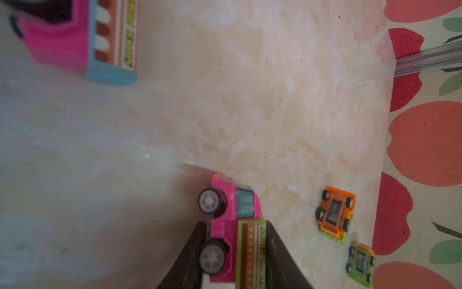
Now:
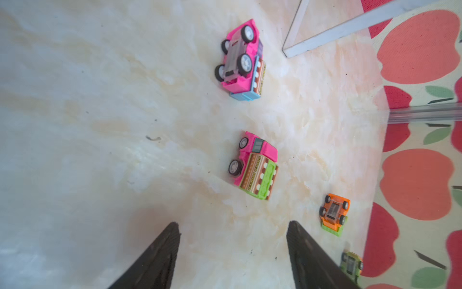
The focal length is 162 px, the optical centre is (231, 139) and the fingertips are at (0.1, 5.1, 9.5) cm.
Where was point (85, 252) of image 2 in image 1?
out of view
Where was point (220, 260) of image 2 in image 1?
out of view
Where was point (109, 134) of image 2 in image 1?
out of view
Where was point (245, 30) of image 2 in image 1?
out of view
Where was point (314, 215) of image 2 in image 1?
[308, 223]
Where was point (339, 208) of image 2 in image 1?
[342, 207]
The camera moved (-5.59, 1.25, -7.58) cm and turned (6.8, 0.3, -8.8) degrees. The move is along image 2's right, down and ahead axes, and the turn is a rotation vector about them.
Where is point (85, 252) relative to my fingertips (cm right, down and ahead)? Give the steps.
Same point in image 1: out of view, so can't triangulate
Depth: about 9.1 cm
Right of the camera: about -8.3 cm
Down from the camera: about 5.9 cm
Offset = (right, down, depth) - fingertips = (-8.3, 5.9, 9.1) - (0.1, 5.1, 9.5) = (-8.4, 0.8, -0.4) cm
If I closed now, would that point be between the fingertips? no
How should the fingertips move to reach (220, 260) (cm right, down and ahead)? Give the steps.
Same point in image 1: out of view, so can't triangulate
Depth: about 14.5 cm
Right of the camera: about -1.1 cm
Down from the camera: about 10.2 cm
Offset = (right, down, depth) - fingertips = (-1.1, 10.2, 14.5) - (0.1, 5.1, 9.5) = (-1.2, 5.1, 5.0) cm
If I closed now, would that point be between the fingertips? no
